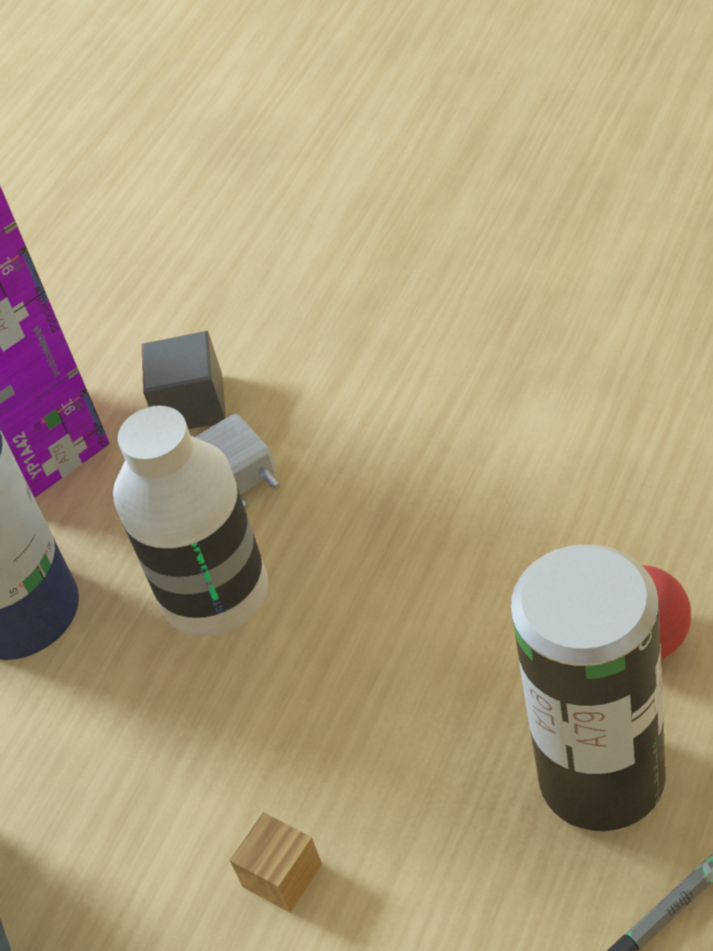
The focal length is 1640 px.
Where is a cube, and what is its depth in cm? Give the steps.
Position in the image: (185, 378)
Endpoints: (173, 337), (191, 428)
Size in the image = √((191 - 173)² + (428 - 337)²) = 93 px
Actual size ≈ 4.8 cm
Distance = focal length × actual size / size in the image = 1640 × 4.8 / 93 = 84.6 cm
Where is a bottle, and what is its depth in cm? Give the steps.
Position in the image: (187, 525)
Endpoints: (130, 540), (241, 500)
Size in the image = √((241 - 130)² + (540 - 500)²) = 118 px
Actual size ≈ 5.2 cm
Distance = focal length × actual size / size in the image = 1640 × 5.2 / 118 = 72.3 cm
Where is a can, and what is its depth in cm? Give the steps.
Position in the image: (592, 684)
Endpoints: (524, 691), (661, 685)
Size in the image = √((661 - 524)² + (691 - 685)²) = 137 px
Actual size ≈ 5.1 cm
Distance = focal length × actual size / size in the image = 1640 × 5.1 / 137 = 61.1 cm
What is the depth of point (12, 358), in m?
0.790
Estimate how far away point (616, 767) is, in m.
0.636
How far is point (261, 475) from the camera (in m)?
0.821
